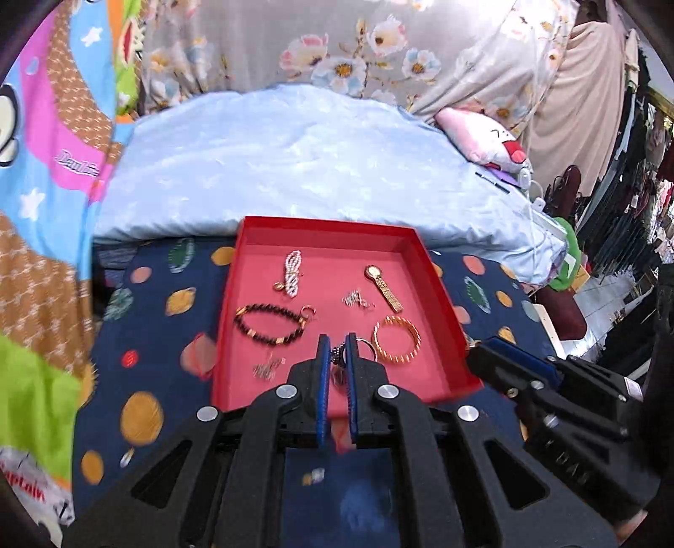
depth of the gold watch near (382, 287) (centimeters): 33.3
the pale blue quilt near (295, 160) depth from viewpoint (centimeters): 46.9
nearest to cam (the surface at (268, 111)|the surface at (373, 304)): surface at (373, 304)
the surface at (236, 127) / the red tray near (447, 304) distance (centimeters): 64.3
